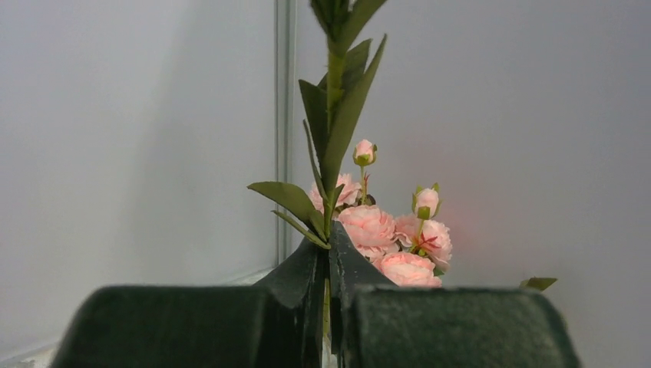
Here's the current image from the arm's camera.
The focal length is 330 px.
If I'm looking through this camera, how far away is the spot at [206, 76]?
approx. 59.0 cm
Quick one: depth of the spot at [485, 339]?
approx. 3.1 cm
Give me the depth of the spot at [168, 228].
approx. 68.9 cm
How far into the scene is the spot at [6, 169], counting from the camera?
approx. 50.1 cm
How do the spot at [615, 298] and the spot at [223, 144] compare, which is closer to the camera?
the spot at [615, 298]
